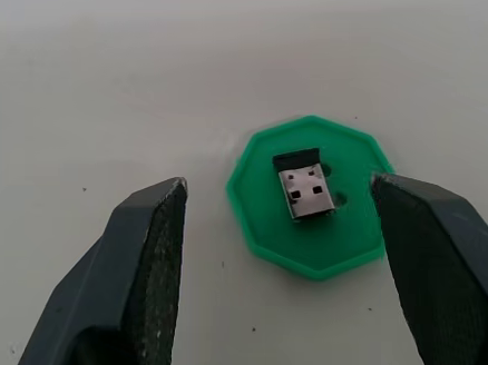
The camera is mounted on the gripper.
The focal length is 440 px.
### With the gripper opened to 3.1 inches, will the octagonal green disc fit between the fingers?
yep

